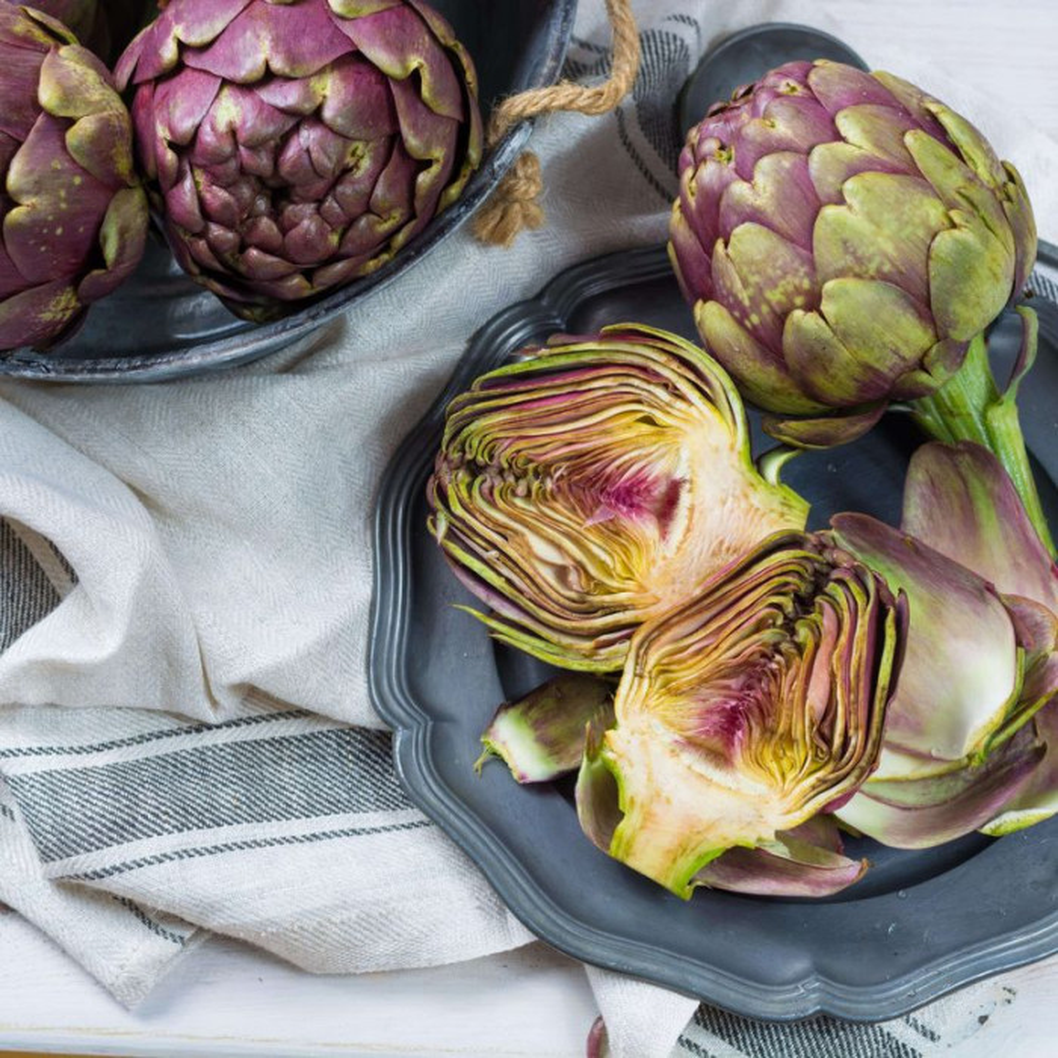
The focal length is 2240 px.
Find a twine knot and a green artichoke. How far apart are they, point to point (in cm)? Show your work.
Twine knot: pixel (513, 204), depth ~ 60.0 cm
Green artichoke: pixel (856, 256), depth ~ 55.8 cm
Offset across the image ~ 8.8 cm
Depth offset = 60.0 - 55.8 = 4.2 cm
Distance = sqrt(offset across the image**2 + depth offset**2) = sqrt(8.8**2 + 4.2**2) = 9.8 cm
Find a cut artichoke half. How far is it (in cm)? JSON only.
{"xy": [599, 491], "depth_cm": 59.4}
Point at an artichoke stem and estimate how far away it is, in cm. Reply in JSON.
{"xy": [986, 419], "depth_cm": 59.8}
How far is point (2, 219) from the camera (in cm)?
53.7
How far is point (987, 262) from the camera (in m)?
0.560
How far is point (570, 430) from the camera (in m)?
0.594
